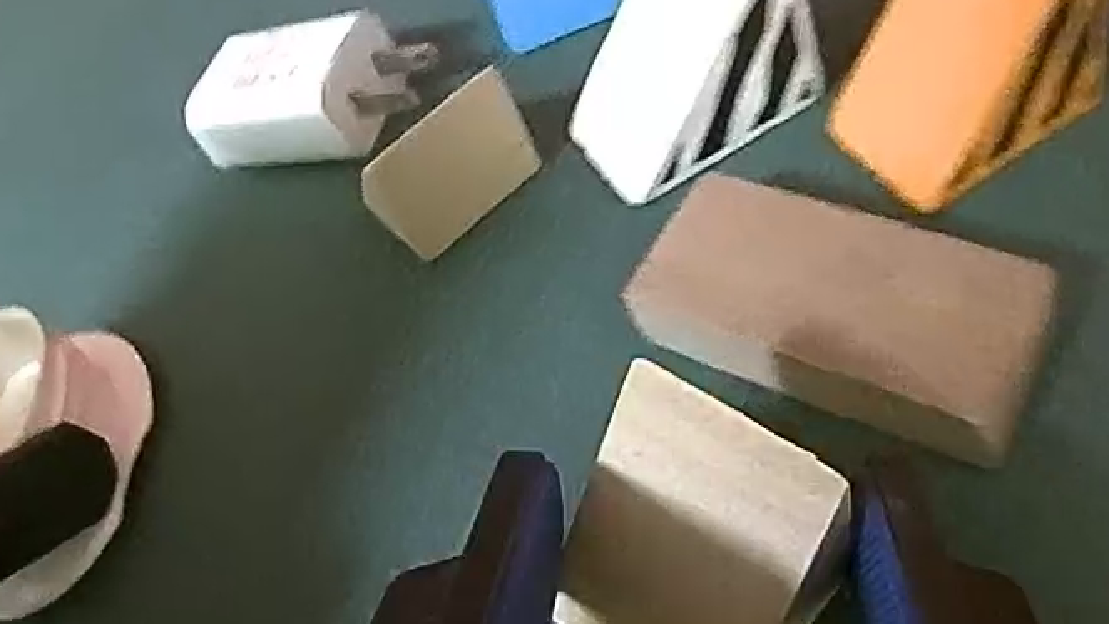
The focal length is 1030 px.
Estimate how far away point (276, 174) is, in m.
0.220
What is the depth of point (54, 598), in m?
0.148
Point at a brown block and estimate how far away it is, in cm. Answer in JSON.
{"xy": [847, 320], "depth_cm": 14.1}
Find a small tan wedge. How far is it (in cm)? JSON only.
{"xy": [454, 186], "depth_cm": 18.5}
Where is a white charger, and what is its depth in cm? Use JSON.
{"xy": [278, 94], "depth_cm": 20.3}
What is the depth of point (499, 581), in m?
0.090
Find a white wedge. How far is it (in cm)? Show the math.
Pixel: (696, 52)
Endpoints: (619, 8), (816, 103)
Size in the image = √((816 - 619)² + (103 - 8)²) = 219 px
True size ≈ 4.0 cm
Depth = focal length · true size / size in the image = 1030 · 4.0 / 219 = 18.8 cm
